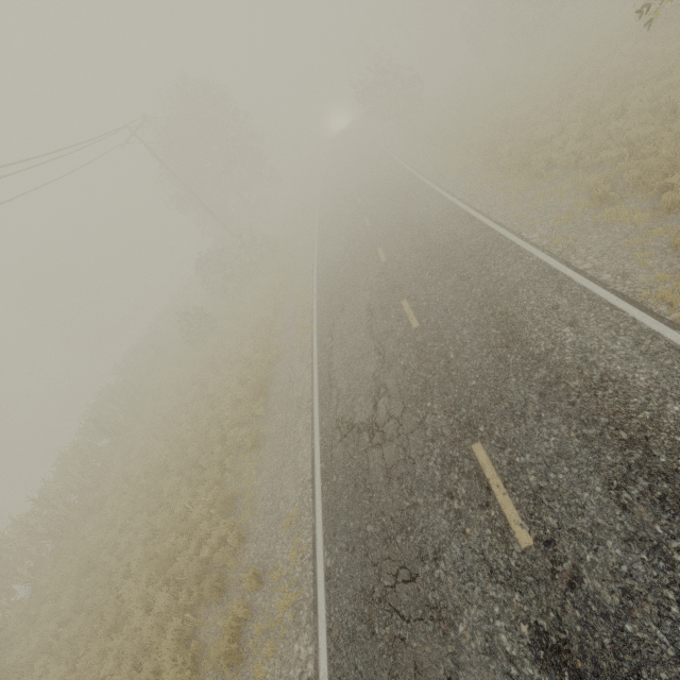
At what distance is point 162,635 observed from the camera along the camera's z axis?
7.34 meters

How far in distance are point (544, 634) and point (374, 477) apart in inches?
138

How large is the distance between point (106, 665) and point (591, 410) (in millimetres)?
11580

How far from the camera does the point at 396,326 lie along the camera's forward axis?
10148 mm

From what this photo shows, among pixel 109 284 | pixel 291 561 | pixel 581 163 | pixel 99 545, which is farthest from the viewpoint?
pixel 109 284

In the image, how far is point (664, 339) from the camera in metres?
5.63

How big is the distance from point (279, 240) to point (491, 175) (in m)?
18.3

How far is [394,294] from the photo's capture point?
11.5 meters

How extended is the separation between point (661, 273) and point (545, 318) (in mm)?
2053

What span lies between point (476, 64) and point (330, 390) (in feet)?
114

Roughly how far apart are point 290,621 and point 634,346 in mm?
7799

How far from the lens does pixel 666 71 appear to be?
11492 millimetres

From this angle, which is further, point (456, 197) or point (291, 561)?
point (456, 197)

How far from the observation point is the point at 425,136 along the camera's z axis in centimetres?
2389

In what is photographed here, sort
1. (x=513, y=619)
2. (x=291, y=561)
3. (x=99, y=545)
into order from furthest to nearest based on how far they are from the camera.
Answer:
(x=99, y=545)
(x=291, y=561)
(x=513, y=619)

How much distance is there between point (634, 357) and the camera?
18.6ft

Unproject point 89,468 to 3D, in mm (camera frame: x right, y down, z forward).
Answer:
(-12304, 6296, 16719)

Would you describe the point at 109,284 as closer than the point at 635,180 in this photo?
No

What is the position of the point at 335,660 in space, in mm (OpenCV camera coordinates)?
(-74, 4935, 5238)

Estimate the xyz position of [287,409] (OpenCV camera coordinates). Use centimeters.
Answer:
(-171, 227, 1108)

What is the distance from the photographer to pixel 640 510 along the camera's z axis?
170 inches

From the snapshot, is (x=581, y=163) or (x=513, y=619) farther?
(x=581, y=163)

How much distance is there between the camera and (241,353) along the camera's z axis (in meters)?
16.4
